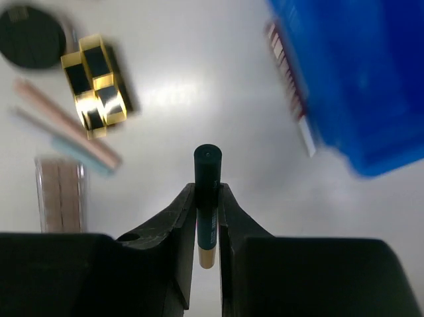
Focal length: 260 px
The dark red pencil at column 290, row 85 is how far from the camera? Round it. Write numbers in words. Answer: Twenty-six centimetres.
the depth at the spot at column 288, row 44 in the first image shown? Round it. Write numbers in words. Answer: Twenty-four centimetres.
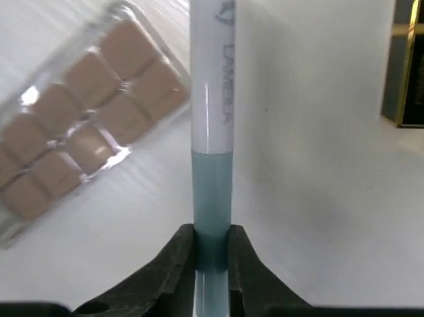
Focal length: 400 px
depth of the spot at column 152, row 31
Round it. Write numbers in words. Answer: Seventeen centimetres.
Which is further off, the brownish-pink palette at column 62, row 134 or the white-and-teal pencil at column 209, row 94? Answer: The brownish-pink palette.
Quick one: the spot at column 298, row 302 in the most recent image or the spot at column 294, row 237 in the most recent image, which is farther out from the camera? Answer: The spot at column 294, row 237 in the most recent image.
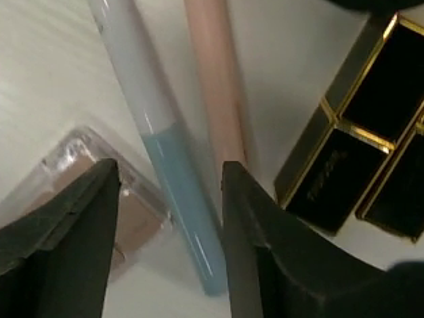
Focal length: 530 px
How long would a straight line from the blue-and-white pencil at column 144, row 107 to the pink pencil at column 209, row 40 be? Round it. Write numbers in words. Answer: Three centimetres.
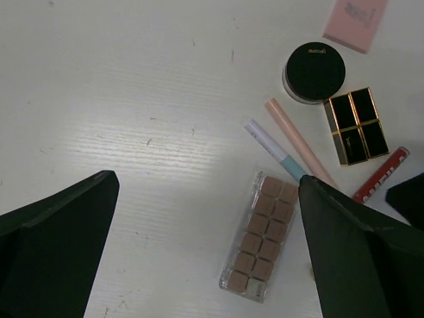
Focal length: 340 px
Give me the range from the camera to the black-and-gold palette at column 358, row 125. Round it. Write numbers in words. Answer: Thirty-five centimetres.
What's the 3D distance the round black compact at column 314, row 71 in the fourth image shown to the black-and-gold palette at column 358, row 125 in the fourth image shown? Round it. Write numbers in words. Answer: Seven centimetres.
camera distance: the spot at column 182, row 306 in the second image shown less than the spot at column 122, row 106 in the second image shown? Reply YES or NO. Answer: YES.
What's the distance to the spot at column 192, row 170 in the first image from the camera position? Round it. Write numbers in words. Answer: Twenty-nine centimetres.
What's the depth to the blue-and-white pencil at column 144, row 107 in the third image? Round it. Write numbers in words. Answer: Nineteen centimetres.
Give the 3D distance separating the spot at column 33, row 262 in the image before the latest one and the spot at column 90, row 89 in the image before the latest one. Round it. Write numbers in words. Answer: Twelve centimetres.
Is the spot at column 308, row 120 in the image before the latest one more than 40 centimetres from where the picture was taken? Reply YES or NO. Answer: NO.
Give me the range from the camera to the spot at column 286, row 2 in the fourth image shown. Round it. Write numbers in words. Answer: Thirty-seven centimetres.
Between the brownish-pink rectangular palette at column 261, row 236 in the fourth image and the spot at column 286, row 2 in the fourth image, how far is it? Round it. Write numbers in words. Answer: Twenty-six centimetres.
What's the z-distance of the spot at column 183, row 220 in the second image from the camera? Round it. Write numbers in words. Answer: Twenty centimetres.
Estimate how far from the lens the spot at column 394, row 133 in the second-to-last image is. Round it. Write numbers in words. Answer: Seventeen centimetres.
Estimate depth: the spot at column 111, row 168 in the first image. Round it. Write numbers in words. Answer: Twenty-nine centimetres.
